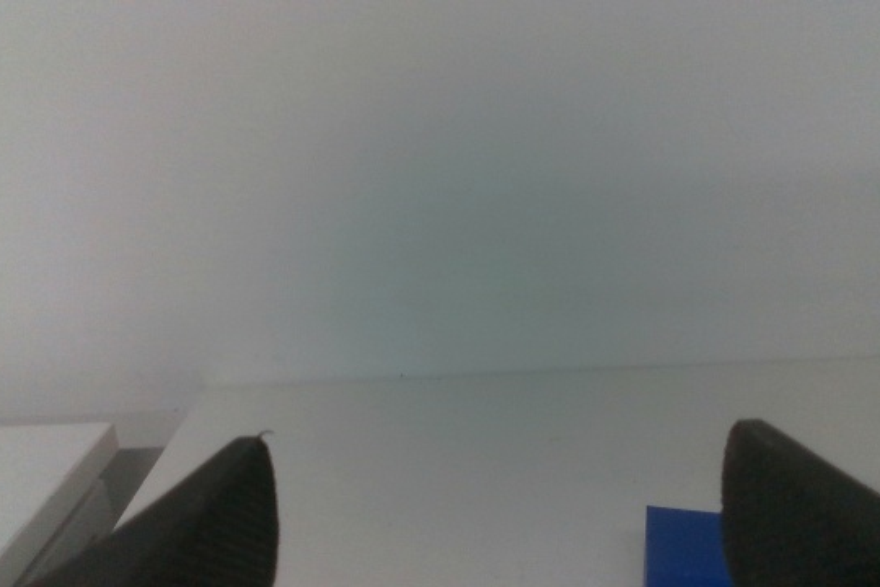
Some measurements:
Q1. What left-right shift would put the TCP in line with the blue cube located at 682,547 (cm)? Round it.
A1. right by 10

Q2. Forward gap along the gripper's pointing direction between gripper tips and the blue cube located at 682,547 (cm)? Round it.
A2. 19

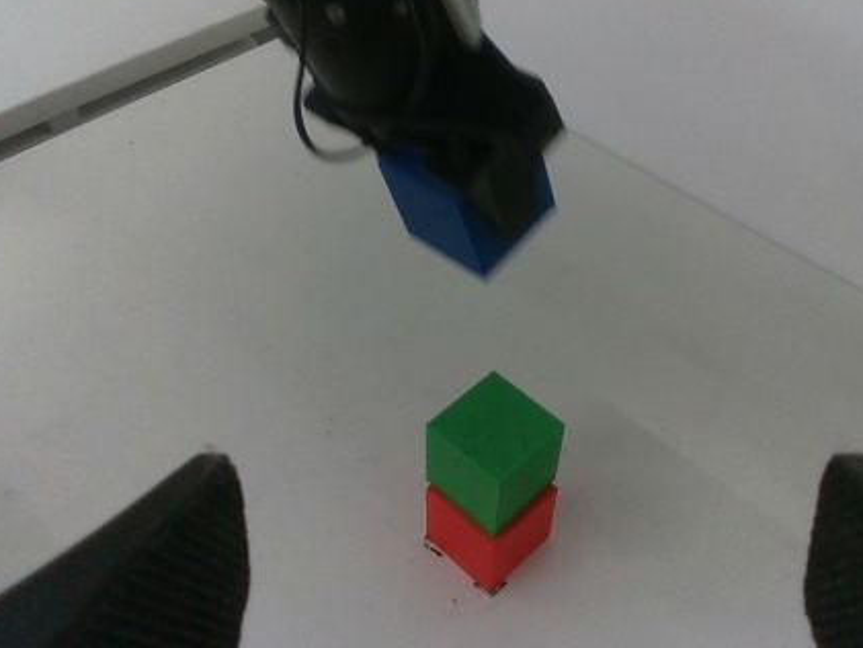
Q3. Forward gap along the gripper's pointing direction between gripper tips and the blue cube located at 464,208 (cm)? Round it.
A3. 24

